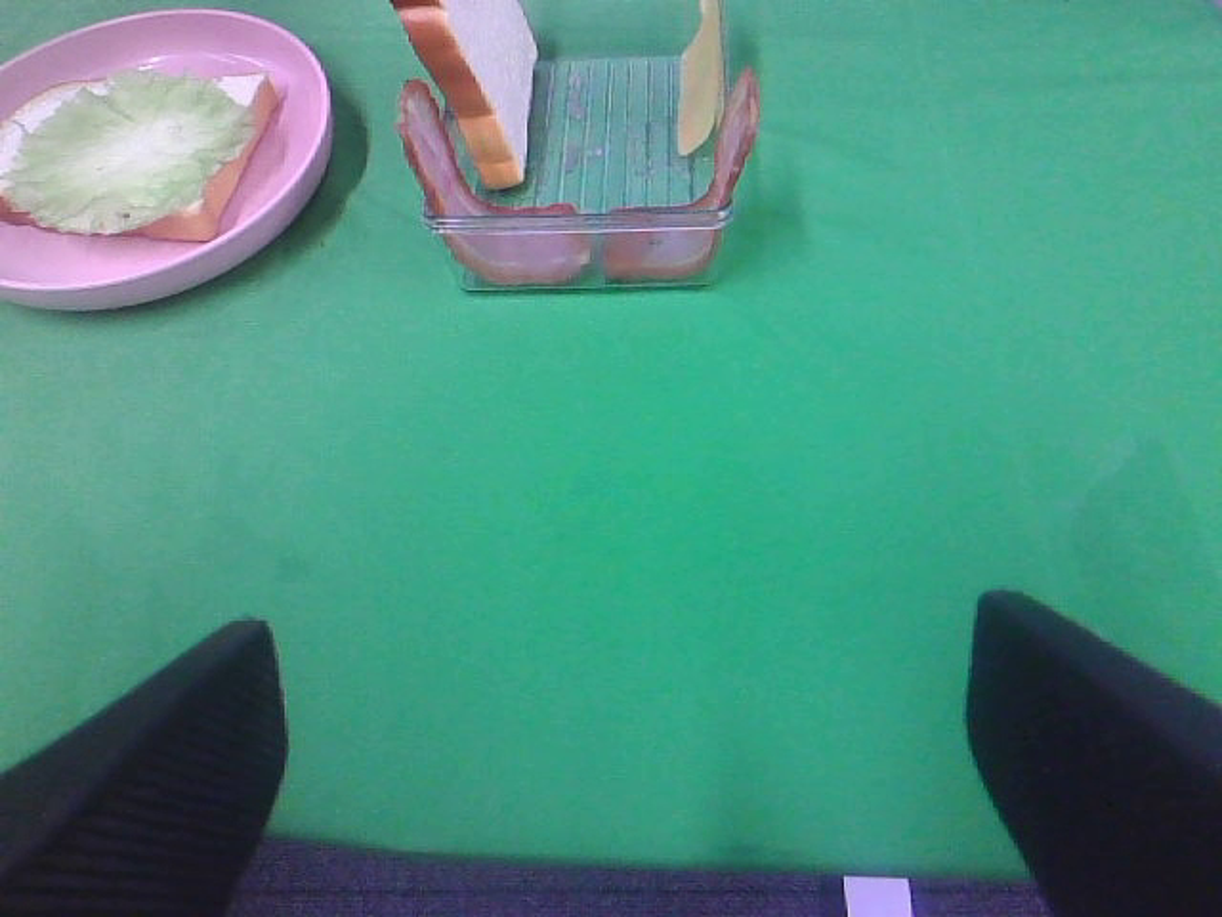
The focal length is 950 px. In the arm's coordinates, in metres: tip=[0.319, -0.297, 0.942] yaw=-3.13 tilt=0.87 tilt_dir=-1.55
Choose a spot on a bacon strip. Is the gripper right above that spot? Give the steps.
Bacon strip: at (516, 258)
Spot straight below the gripper: (607, 842)
Offset right in the picture ≈ -0.038 m
Offset up in the picture ≈ 0.235 m
Picture right, in the arm's axes = (cos(yaw), sin(yaw)) = (cos(-3.13), sin(-3.13)) = (-1.000, -0.012)
Picture up, in the arm's axes = (-sin(yaw), cos(yaw)) = (0.012, -1.000)
Move = offset right × picture right + offset up × picture up = -0.038 × (-1.000, -0.012) + 0.235 × (0.012, -1.000) = (0.041, -0.235) m
Goal = tip + move = (0.319, -0.297) + (0.041, -0.235) = (0.360, -0.532) m
Distance to move = √(0.041² + (-0.235)²) = 0.239 m
Lined up (within 0.02 m)? 0.239 ≥ 0.02, so no
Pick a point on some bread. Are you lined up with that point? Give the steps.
Bread: at (478, 48)
Spot straight below the gripper: (607, 842)
Offset right in the picture ≈ -0.055 m
Offset up in the picture ≈ 0.327 m
Picture right, in the arm's axes = (cos(yaw), sin(yaw)) = (cos(-3.13), sin(-3.13)) = (-1.000, -0.012)
Picture up, in the arm's axes = (-sin(yaw), cos(yaw)) = (0.012, -1.000)
Move = offset right × picture right + offset up × picture up = -0.055 × (-1.000, -0.012) + 0.327 × (0.012, -1.000) = (0.059, -0.326) m
Goal = tip + move = (0.319, -0.297) + (0.059, -0.326) = (0.378, -0.623) m
Distance to move = √(0.059² + (-0.326)²) = 0.331 m
Lined up (within 0.02 m)? 0.331 ≥ 0.02, so no
